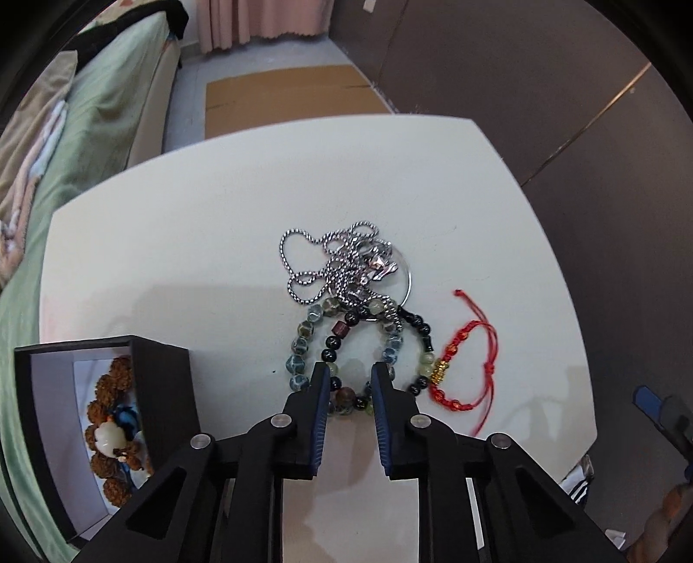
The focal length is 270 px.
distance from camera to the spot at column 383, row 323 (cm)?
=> About 14.8cm
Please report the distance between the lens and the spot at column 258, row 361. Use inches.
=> About 5.3in
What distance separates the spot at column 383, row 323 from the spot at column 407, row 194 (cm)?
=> About 9.6cm
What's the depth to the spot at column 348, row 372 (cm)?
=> About 14.1cm
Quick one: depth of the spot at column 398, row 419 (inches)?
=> About 3.2in
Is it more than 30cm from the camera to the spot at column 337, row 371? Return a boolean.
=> False
